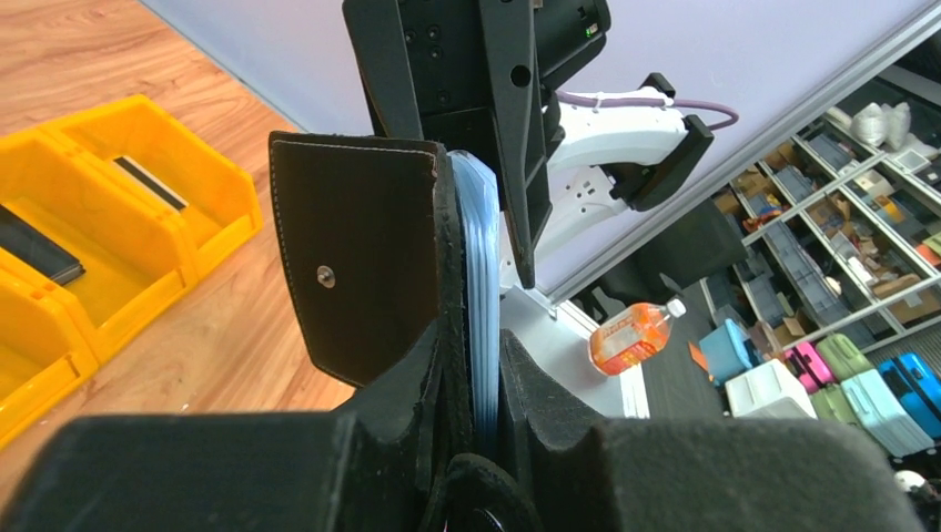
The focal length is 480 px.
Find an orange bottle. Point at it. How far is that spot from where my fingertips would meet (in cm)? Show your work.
Where the fingertips would meet: pixel (476, 330), depth ≈ 14.9 cm
Orange bottle: pixel (631, 337), depth ≈ 91.2 cm
Ahead = object depth - fingertip depth = 91.2 - 14.9 = 76.3 cm
Right of the fingertips ≈ 29.2 cm
Down from the fingertips ≈ 10.8 cm
Distance = √(ahead² + right² + down²) = √(76.3² + 29.2² + 10.8²) = 82.4 cm
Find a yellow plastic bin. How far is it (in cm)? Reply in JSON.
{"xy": [125, 128], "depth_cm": 50.6}
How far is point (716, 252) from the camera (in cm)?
243.0
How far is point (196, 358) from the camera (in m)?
0.465
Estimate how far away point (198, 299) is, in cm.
50.1
